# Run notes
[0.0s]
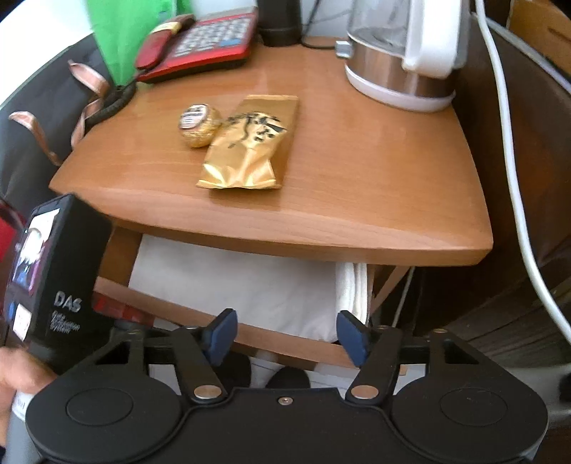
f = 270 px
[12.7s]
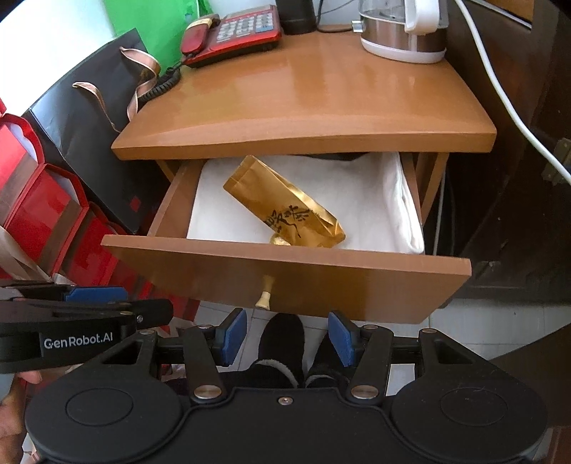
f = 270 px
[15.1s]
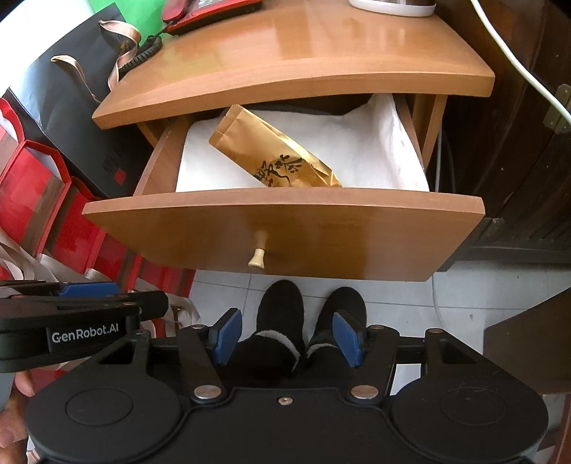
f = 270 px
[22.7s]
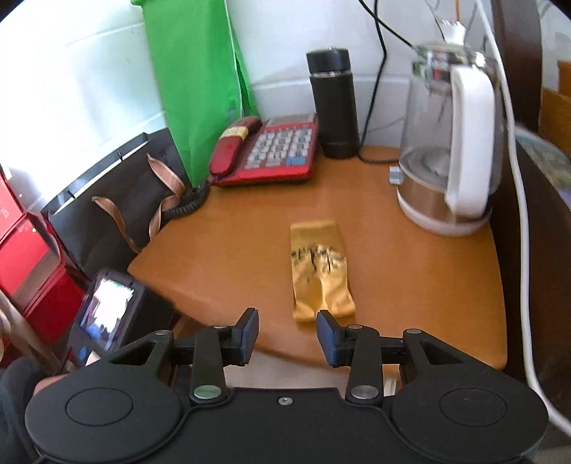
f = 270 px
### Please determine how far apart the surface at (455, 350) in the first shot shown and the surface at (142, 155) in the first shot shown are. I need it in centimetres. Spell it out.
twenty-nine centimetres

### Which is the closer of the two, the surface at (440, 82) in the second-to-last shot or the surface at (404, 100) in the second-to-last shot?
the surface at (440, 82) in the second-to-last shot

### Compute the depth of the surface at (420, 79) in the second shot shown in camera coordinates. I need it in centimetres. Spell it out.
twenty-four centimetres

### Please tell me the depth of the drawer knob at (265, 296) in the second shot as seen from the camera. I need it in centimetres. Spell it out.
twenty-seven centimetres

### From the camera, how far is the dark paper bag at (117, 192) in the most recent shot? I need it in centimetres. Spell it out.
thirty-one centimetres

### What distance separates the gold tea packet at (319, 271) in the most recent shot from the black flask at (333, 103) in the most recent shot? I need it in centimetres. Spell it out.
twenty-eight centimetres

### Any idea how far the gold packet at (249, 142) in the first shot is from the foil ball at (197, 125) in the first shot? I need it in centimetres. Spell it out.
five centimetres

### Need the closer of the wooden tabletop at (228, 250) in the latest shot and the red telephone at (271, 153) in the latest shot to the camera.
the wooden tabletop

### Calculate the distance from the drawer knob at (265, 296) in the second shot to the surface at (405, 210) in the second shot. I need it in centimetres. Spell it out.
seventeen centimetres

